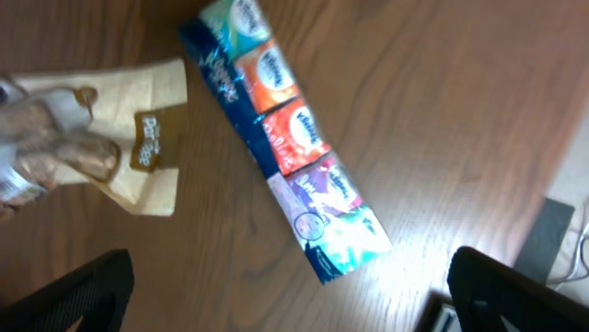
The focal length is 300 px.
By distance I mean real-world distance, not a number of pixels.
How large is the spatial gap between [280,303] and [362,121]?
0.221 metres

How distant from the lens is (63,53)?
0.316 m

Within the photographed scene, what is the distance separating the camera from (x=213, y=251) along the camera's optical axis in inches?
13.10

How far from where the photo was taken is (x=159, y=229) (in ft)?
1.093

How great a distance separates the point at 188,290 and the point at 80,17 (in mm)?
318

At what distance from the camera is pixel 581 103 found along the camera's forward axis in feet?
0.977

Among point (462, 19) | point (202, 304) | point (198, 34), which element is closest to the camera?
point (198, 34)

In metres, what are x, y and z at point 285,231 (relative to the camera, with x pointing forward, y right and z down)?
(0.326, -0.007, 0.073)

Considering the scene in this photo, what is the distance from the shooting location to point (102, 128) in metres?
0.322

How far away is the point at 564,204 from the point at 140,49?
1.554 feet

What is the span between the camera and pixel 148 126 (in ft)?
1.050

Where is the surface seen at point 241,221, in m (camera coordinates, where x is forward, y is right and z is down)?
(0.327, -0.055, 0.062)

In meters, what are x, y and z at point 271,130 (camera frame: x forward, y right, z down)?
(0.256, -0.018, -0.029)

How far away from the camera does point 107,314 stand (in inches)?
3.31

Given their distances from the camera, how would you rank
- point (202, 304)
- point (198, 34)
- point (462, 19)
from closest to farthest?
point (198, 34), point (462, 19), point (202, 304)

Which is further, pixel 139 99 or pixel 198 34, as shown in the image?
pixel 139 99

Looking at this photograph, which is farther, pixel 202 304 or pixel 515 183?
pixel 202 304

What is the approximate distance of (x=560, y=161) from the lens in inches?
12.01

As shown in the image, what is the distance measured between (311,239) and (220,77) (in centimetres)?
16.4

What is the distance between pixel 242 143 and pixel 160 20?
152 mm

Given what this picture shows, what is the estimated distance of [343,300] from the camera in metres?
0.332

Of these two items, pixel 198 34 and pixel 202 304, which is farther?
pixel 202 304

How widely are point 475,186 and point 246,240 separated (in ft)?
0.824
